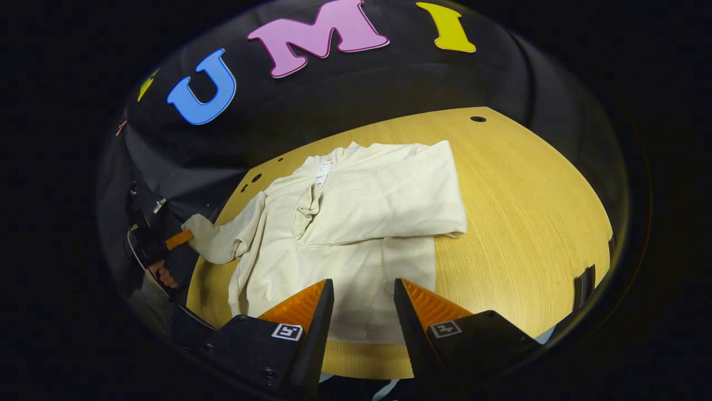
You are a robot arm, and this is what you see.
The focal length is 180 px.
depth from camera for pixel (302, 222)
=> ~32.5 cm
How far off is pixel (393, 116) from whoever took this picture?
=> ~58.1 cm
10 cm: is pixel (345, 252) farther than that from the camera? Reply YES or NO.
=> YES
